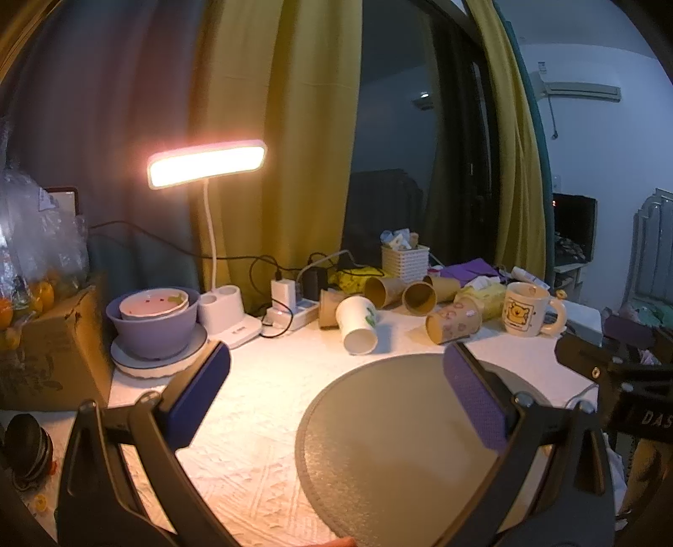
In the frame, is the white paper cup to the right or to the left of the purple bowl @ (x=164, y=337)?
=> right
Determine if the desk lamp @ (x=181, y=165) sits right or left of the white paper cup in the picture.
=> left
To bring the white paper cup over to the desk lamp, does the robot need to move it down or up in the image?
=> up
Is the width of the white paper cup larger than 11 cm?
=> Nope.
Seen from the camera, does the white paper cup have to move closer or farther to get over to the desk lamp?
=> closer
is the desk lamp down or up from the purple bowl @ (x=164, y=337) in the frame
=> up
